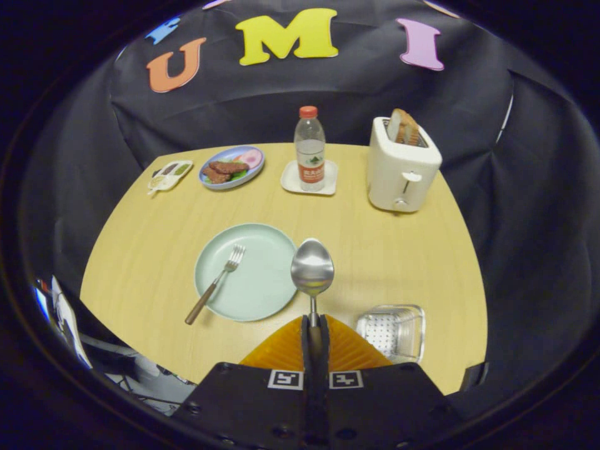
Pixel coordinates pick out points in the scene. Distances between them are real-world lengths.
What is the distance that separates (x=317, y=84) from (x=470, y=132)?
613 millimetres

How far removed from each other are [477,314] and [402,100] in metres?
0.760

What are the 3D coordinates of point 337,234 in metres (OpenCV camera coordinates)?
(0.075, 0.021, 0.402)

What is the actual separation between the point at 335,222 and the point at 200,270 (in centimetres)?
29.9

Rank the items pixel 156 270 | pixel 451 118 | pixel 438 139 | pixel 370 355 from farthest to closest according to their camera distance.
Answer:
pixel 438 139, pixel 451 118, pixel 156 270, pixel 370 355

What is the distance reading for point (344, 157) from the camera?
0.567 metres

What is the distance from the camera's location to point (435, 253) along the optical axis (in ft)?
1.138

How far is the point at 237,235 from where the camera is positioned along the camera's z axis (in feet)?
1.315

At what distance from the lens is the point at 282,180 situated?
1.662 feet

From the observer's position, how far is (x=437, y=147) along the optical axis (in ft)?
2.001

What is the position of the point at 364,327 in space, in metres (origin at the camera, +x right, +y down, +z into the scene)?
(0.099, 0.190, 0.272)

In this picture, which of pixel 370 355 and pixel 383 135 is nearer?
pixel 370 355

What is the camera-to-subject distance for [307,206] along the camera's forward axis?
1.494ft

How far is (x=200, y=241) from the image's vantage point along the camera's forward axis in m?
0.420

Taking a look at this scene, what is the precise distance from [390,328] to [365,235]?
0.703 ft

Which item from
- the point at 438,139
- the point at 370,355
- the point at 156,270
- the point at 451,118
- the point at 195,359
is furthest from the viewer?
the point at 438,139

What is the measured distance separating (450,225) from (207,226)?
1.908 ft

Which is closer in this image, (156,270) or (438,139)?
(156,270)

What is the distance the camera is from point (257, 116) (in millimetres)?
651

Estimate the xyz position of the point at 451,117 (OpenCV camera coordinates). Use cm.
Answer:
(54.8, -47.2, 47.7)

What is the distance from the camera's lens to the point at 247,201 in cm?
48.4

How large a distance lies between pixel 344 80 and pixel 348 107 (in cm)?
12.3

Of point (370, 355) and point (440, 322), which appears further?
point (440, 322)
